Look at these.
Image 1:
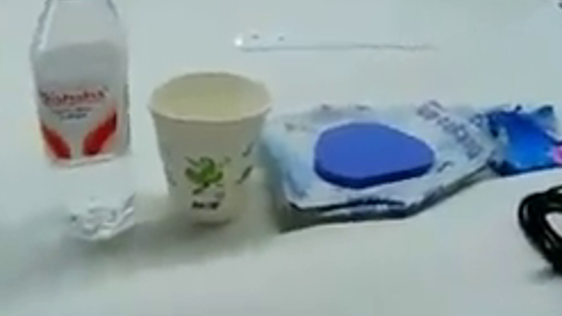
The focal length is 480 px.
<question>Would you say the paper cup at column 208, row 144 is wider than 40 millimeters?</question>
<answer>yes</answer>
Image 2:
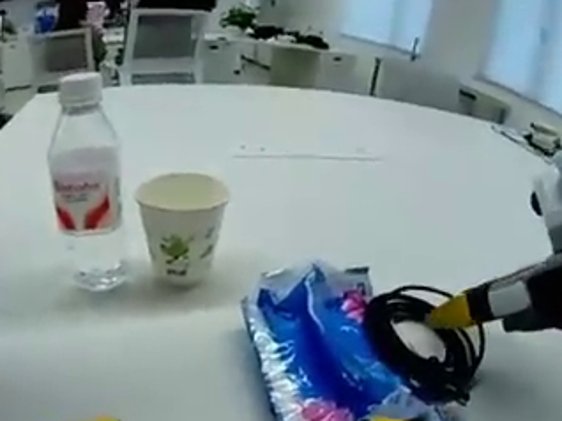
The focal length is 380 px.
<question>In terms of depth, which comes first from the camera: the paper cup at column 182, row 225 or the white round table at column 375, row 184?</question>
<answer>the paper cup</answer>
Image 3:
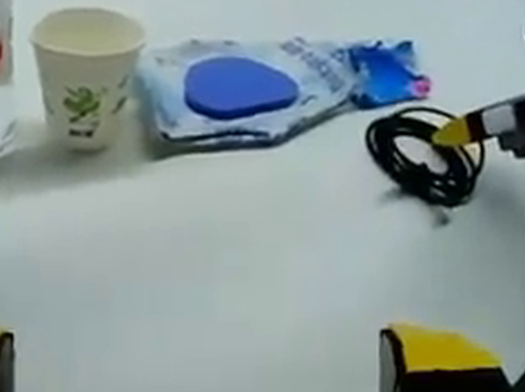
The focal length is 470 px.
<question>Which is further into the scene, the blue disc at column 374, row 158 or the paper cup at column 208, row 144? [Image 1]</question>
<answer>the blue disc</answer>
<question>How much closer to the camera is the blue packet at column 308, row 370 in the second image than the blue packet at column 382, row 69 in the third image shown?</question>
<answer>253 millimeters</answer>
